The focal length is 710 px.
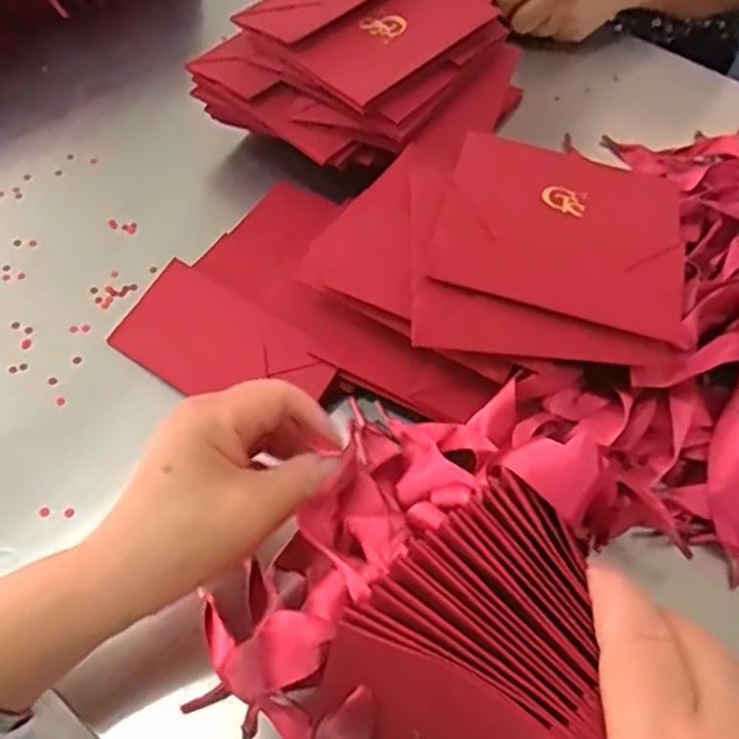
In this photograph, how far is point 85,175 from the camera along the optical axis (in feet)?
1.749

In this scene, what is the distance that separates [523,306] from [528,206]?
7.4cm

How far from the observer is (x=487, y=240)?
0.389 meters

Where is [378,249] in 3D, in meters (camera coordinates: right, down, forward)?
(0.005, -0.071, 0.418)

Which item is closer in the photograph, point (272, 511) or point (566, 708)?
point (566, 708)

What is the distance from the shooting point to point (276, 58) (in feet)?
1.608

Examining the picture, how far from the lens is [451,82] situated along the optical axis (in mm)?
496

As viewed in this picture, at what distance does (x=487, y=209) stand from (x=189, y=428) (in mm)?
220

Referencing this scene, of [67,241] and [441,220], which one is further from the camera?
[67,241]

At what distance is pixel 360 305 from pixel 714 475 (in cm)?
21.9

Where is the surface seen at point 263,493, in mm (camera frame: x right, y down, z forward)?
(-44, 51, 291)

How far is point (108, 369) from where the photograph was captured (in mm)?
443

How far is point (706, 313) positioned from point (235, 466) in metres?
0.297

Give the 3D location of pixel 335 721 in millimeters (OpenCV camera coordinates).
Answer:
(-12, 128, 256)

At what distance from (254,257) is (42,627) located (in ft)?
0.908

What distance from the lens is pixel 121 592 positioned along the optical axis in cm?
27.4

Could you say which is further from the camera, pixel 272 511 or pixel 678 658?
pixel 272 511

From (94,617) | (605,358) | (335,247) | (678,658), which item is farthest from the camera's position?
(335,247)

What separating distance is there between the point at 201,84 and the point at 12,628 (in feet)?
1.286

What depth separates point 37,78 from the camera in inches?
22.99

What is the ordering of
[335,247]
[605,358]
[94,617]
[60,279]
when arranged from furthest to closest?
[60,279], [335,247], [605,358], [94,617]

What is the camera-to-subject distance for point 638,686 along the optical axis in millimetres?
199

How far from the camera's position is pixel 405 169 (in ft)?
1.491
